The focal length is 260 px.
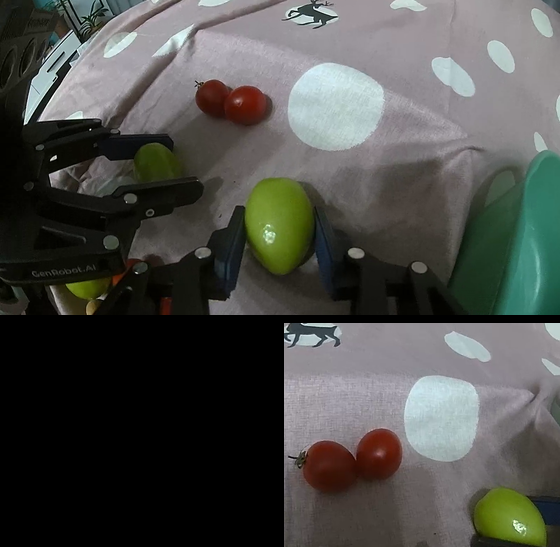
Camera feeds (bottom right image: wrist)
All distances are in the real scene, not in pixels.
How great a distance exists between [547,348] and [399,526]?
51.5cm

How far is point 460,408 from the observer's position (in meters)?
0.199

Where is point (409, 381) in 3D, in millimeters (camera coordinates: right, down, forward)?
(-8, -38, 181)

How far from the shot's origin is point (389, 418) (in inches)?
6.80

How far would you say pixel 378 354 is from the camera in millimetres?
244

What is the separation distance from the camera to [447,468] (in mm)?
177

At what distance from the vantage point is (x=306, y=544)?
0.362 ft

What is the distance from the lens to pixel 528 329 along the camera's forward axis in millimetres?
492

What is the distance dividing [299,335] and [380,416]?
0.151 m

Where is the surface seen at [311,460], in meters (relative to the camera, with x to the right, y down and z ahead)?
(-0.057, 0.012, 0.123)

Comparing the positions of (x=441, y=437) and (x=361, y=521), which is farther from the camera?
(x=441, y=437)

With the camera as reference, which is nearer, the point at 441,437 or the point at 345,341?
the point at 441,437

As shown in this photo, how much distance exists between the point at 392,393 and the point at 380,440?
0.149 ft

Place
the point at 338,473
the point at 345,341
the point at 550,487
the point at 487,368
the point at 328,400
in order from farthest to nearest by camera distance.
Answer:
the point at 487,368
the point at 345,341
the point at 550,487
the point at 328,400
the point at 338,473

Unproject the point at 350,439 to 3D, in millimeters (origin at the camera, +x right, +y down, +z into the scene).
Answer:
(-45, 2, 160)

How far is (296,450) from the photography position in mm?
141

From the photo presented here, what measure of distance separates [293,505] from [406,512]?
0.213 ft

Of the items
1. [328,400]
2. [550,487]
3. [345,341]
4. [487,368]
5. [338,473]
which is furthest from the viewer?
[487,368]

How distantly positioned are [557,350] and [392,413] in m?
0.505

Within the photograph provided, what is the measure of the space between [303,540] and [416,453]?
95mm

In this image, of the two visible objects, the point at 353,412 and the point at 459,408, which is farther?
the point at 459,408

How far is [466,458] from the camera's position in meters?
0.190

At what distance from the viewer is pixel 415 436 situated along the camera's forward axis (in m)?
0.180
